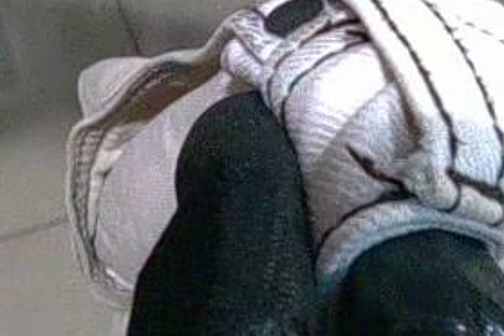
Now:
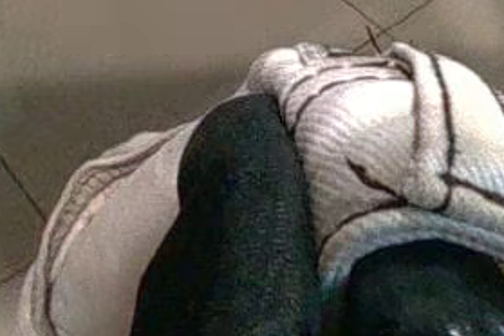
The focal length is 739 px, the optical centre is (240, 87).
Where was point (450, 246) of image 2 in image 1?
on the gripper
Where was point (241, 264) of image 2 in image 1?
on the gripper
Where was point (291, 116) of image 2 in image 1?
on the gripper
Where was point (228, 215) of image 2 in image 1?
on the gripper
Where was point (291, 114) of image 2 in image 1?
on the gripper
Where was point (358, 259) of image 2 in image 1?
on the gripper
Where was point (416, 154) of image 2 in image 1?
on the gripper
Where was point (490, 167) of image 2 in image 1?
on the gripper
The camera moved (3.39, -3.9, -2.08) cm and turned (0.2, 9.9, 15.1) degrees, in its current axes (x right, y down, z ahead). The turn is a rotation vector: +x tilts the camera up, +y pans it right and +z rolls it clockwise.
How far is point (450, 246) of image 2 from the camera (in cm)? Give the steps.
Same point in image 1: it moves with the camera, so can't triangulate
Depth by eye ≈ 6.6 cm
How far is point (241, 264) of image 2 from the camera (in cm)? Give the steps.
Same point in image 1: it moves with the camera, so can't triangulate
Depth by eye ≈ 6.2 cm
